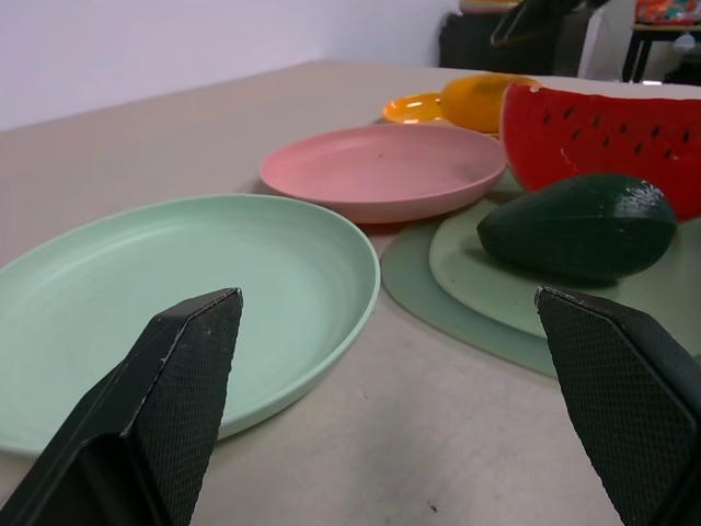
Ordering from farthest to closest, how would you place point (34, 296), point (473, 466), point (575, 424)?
1. point (34, 296)
2. point (473, 466)
3. point (575, 424)

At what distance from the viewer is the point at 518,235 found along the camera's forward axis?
21.9cm

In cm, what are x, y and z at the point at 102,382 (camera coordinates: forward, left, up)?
(6.4, 3.7, -1.8)

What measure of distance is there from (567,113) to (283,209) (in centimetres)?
19.2

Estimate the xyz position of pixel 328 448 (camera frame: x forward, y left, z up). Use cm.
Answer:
(15.0, 0.8, -6.4)

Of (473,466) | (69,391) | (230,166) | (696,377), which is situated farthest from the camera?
(230,166)

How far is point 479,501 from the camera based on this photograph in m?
0.132

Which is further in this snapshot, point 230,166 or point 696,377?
point 230,166

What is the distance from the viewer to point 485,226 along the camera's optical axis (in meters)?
0.233

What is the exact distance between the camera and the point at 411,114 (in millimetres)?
493

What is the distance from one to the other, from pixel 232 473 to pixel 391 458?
0.176ft

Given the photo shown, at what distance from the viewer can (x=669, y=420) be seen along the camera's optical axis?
0.197ft

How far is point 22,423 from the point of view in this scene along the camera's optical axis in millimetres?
156

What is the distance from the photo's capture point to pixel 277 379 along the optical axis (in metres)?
0.174

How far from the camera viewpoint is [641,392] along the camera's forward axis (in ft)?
0.215

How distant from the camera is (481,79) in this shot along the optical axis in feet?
1.446

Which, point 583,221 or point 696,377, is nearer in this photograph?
point 696,377

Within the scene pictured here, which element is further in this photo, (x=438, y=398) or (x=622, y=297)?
(x=622, y=297)

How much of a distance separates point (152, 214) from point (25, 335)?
11.4 centimetres

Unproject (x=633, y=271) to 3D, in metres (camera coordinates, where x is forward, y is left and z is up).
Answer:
(0.205, -0.136, -0.003)

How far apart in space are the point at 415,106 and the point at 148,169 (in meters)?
0.299

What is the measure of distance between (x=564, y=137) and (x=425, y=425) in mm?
212

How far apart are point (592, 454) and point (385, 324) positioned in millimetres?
128
